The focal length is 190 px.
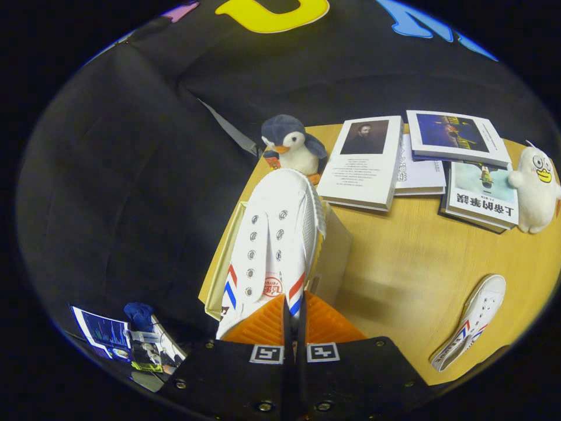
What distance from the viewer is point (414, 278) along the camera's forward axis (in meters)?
0.276

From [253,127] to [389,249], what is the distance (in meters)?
0.829

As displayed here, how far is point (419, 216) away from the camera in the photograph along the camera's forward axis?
31.6cm

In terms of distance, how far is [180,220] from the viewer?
834 millimetres

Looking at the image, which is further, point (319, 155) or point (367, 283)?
point (319, 155)

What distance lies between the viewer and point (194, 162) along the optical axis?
2.701 ft

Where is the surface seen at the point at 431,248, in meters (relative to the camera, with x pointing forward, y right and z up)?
(0.278, 0.288, -0.081)

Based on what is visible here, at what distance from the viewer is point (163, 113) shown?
62.9 centimetres

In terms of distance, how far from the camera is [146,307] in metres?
0.695

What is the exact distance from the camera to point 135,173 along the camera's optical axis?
24.63 inches

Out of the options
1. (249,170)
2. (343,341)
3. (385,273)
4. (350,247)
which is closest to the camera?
(343,341)

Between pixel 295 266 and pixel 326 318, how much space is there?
4.6 centimetres

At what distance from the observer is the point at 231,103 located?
0.711 m

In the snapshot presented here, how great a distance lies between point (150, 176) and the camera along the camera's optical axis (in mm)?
686

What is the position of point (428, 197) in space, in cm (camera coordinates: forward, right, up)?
(31.6, 30.9, 3.6)

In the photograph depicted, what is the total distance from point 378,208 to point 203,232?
848 millimetres

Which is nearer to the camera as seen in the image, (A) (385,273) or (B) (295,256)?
(B) (295,256)

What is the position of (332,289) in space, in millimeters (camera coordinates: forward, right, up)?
(312, 92, -164)

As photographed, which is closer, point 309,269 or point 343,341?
point 343,341

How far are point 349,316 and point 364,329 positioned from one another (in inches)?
1.88

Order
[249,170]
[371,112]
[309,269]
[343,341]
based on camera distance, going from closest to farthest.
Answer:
[343,341] < [309,269] < [371,112] < [249,170]

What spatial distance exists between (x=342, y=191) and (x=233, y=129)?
2.830 feet

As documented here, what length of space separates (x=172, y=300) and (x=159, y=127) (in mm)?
988
